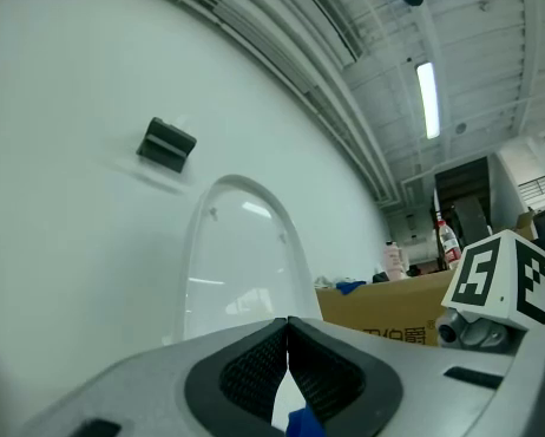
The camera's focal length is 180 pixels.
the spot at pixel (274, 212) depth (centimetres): 63.2
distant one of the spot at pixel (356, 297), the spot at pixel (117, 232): spot at pixel (356, 297)
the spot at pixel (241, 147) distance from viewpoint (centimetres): 87.9
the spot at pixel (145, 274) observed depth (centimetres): 41.3
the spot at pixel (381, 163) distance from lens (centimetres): 243.9
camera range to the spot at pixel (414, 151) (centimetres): 247.3
